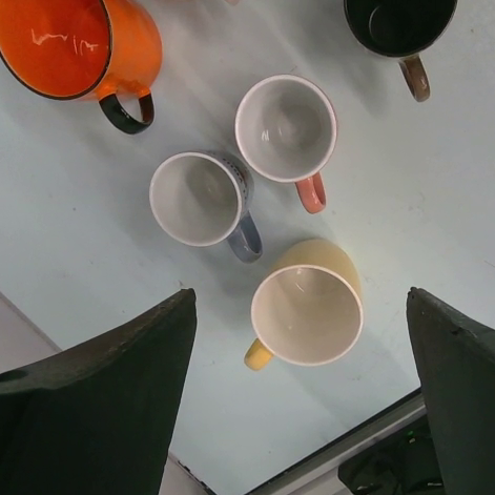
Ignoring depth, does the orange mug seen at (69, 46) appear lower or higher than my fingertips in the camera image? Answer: Higher
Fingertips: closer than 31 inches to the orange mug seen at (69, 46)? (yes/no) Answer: Yes
